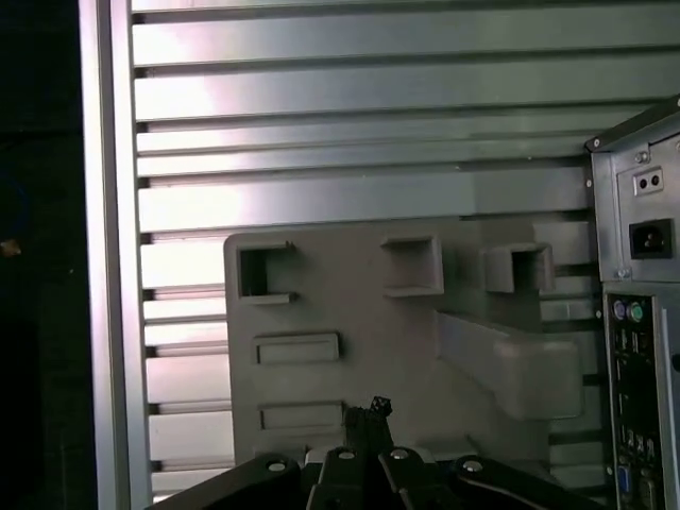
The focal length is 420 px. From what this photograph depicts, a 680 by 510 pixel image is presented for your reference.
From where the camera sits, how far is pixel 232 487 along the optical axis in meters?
0.097

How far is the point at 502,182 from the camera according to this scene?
0.982 ft

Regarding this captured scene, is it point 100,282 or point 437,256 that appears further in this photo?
point 100,282

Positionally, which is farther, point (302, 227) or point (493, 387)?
point (302, 227)

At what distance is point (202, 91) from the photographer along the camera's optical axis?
0.976ft

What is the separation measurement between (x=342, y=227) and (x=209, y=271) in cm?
9.7

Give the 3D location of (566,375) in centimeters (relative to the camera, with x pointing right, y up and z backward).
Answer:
(8.3, -4.2, -15.1)

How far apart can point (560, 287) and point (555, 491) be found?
0.231 metres

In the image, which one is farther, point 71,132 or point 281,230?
point 71,132

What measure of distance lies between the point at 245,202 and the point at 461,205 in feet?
0.498

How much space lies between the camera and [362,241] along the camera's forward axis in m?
0.289

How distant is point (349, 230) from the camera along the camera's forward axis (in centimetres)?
28.9

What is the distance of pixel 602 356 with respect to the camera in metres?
0.297

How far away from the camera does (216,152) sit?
0.297 m

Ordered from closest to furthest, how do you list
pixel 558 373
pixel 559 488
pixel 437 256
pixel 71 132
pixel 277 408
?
pixel 559 488 → pixel 558 373 → pixel 437 256 → pixel 277 408 → pixel 71 132

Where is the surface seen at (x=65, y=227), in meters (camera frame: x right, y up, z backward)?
(-0.697, 0.084, -1.065)

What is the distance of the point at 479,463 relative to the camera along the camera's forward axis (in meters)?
0.111

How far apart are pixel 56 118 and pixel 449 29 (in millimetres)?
1135

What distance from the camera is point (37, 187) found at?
106.8 cm

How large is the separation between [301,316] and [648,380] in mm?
218

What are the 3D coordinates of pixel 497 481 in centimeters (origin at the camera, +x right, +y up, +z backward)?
(3.9, -5.5, -10.3)

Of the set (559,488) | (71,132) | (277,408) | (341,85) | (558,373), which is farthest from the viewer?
(71,132)

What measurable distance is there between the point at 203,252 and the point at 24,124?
111.6cm
